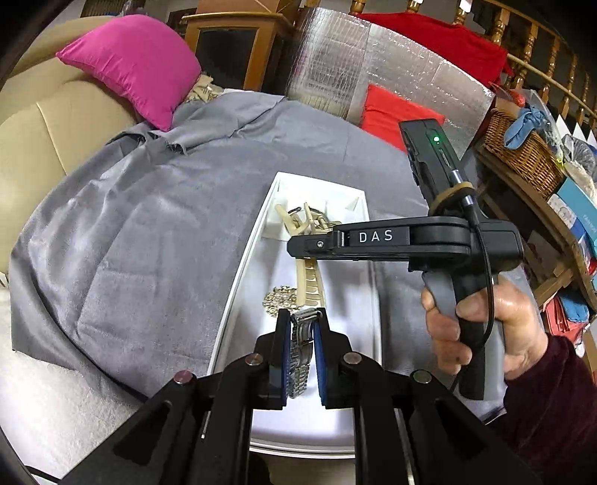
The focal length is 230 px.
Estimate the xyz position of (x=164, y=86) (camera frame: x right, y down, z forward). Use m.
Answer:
(-0.311, -0.396, 0.353)

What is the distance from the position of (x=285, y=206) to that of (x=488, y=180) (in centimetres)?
133.1

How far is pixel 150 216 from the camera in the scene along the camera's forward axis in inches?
10.62

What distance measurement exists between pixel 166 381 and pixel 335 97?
1.19 metres

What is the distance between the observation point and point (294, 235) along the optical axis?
19.2 centimetres

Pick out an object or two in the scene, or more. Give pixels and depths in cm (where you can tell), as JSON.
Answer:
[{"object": "pale beige comb clip", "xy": [310, 284], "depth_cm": 17.2}, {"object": "grey cloth", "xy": [149, 243], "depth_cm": 24.5}, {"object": "wicker basket", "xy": [526, 147]}]

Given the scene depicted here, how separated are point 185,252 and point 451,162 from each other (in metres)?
0.27

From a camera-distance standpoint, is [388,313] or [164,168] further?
[164,168]

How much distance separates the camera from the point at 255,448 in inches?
4.53

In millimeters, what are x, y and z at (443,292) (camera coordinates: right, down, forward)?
(102, 25, 137)

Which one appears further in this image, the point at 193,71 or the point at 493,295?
the point at 193,71

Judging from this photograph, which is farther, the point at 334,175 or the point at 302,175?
the point at 334,175

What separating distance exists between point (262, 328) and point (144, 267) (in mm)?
155

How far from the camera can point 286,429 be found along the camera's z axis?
0.503 ft

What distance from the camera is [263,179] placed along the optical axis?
380 millimetres

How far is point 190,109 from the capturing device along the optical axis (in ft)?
1.46

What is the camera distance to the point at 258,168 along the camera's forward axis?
406 mm

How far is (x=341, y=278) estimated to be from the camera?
267 millimetres
